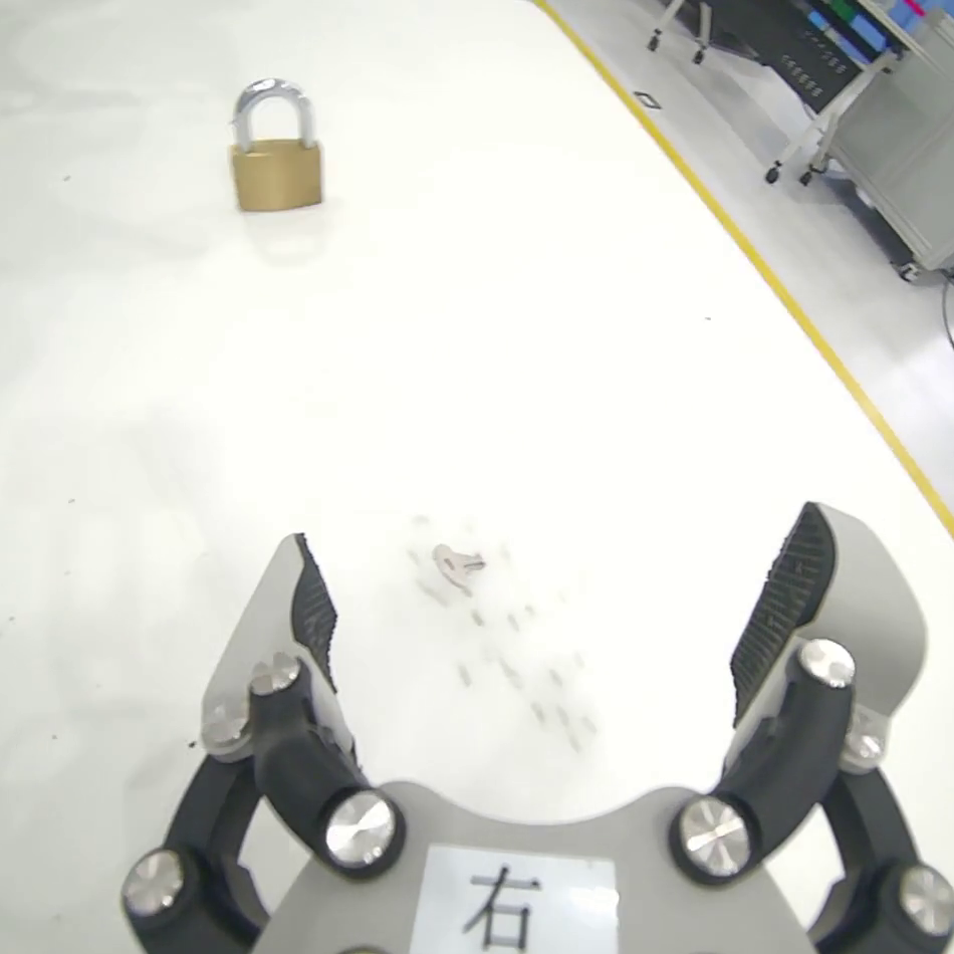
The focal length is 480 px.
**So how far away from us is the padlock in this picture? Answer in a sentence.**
It's roughly 23.2 cm from the lens.

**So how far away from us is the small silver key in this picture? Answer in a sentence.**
It's roughly 20.5 cm from the lens.

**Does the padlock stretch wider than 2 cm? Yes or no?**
Yes

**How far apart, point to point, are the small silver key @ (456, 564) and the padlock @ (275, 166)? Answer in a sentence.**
It's about 22.1 cm.

